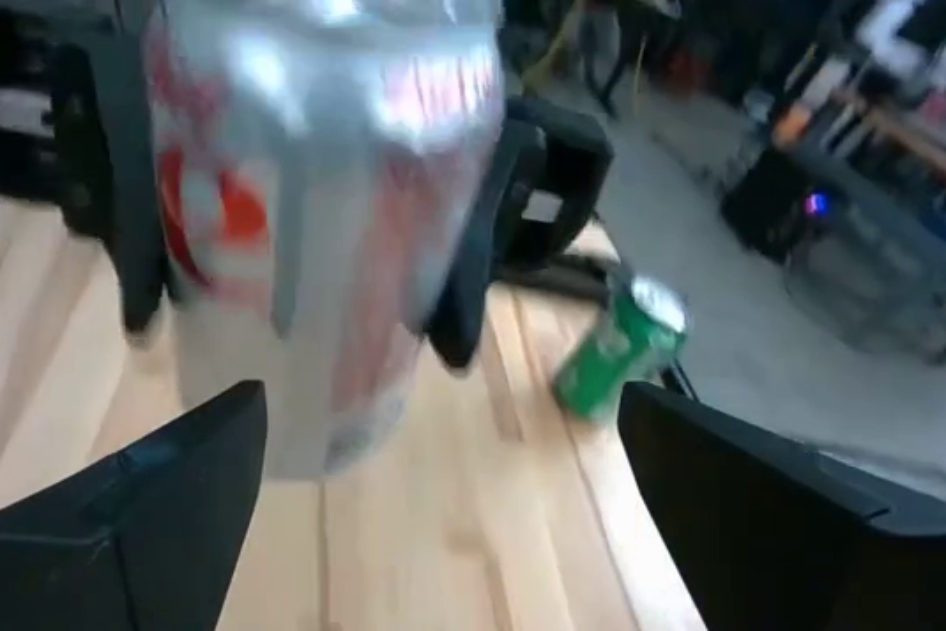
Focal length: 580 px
[request] Give the lateral move that would center the gripper on the silver can located at x=328, y=99.
a: right by 21 millimeters
b: left by 21 millimeters
[reply] b
[request] Along the gripper's pointing direction, how far is the fingertip plane from the green can located at x=630, y=345?
a: 81 millimeters
b: 159 millimeters
c: 312 millimeters
[reply] c
[request] how far left or right do the fingers have to go to be in line with the green can located at x=630, y=345
a: right by 163 millimeters
b: left by 163 millimeters
[reply] a
